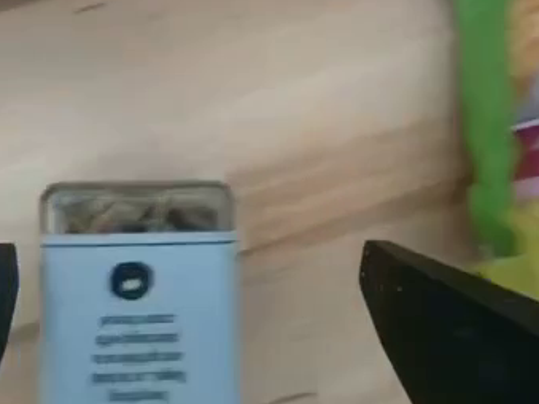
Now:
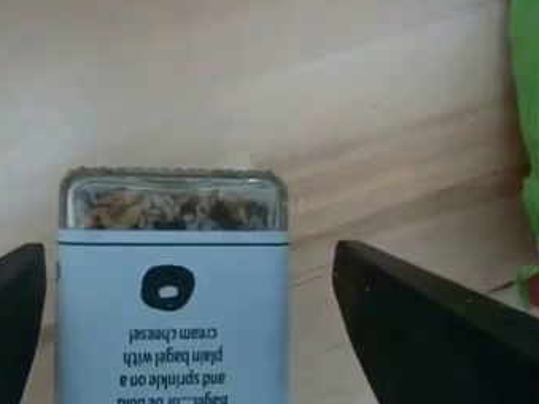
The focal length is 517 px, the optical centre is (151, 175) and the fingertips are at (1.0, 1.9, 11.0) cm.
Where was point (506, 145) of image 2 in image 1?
[450, 158]
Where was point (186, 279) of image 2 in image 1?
[147, 273]
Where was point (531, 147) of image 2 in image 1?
[477, 158]
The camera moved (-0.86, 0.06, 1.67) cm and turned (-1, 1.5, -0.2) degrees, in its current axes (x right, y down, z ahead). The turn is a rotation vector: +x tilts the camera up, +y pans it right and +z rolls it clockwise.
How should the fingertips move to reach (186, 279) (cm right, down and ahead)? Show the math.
Same point in image 1: (147, 273)
Lens distortion: small
Without the rotation = (147, 273) rotated by (1, -1.5, 0.2) degrees = (133, 264)
Disparity in x = 133 - 186 = -53 px
Pixels from centre = 133 - 151 = -18 px
Depth = (focal length * move right - pixels from centre * move ahead) / disparity = (517 * (-0.86) - (-18) * 1.67) / (-53) = (-444.62 - (-30.06)) / (-53) = -414.56 / (-53) = 7.8 cm
Right of the camera = (x - centre x) * depth / focal length = (186 - 151) * 7.8 / 517 = 0.5 cm
Down from the camera = (y - centre y) * depth / focal length = (279 - 175) * 7.8 / 517 = 1.6 cm
Offset = (right, down, depth) - fingertips = (0.5, 1.6, 7.8) - (1.0, 1.9, 11.0) = (-0.5, -0.3, -3.2) cm
Would closing now pinch that exact spot? maybe
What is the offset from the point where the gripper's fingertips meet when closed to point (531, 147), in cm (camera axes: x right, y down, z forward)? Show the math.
Same point in image 1: (477, 158)
Lens distortion: small
Without the rotation = (477, 158) rotated by (1, -1.5, 0.2) degrees = (459, 150)
Disparity in x = 459 - 531 = -72 px
Pixels from centre = 459 - 151 = 308 px
Depth = (focal length * move right - pixels from centre * move ahead) / disparity = (517 * (-0.86) - 308 * 1.67) / (-72) = (-444.62 - 514.36) / (-72) = -958.98 / (-72) = 13.3 cm
Right of the camera = (x - centre x) * depth / focal length = (531 - 151) * 13.3 / 517 = 9.8 cm
Down from the camera = (y - centre y) * depth / focal length = (147 - 175) * 13.3 / 517 = -0.7 cm
Offset = (right, down, depth) - fingertips = (9.8, -0.7, 13.3) - (1.0, 1.9, 11.0) = (8.8, -2.6, 2.3) cm
Would closing now pinch that exact spot? no
